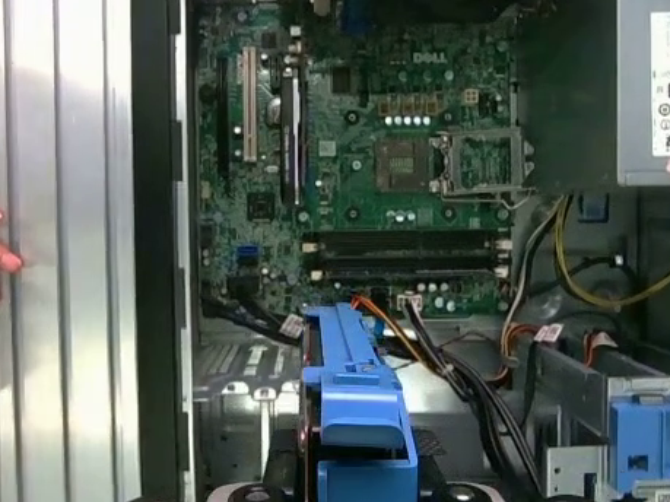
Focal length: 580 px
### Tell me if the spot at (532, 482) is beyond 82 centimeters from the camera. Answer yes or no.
no

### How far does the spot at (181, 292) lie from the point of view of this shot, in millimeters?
298 millimeters.

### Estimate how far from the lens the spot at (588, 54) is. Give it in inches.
About 13.7 inches.

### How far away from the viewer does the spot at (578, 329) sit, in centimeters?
44.8 centimeters.

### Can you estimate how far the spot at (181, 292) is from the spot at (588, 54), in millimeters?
About 274 millimeters.

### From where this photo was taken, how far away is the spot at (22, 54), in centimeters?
About 45.2 centimeters.

